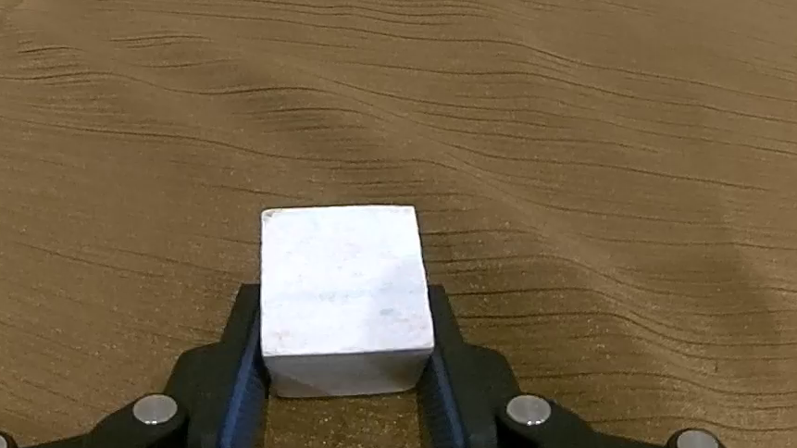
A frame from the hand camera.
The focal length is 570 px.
Can I get the width of the white cube?
3.0 centimeters

What's the camera's distance to the white cube?
10.0 centimeters

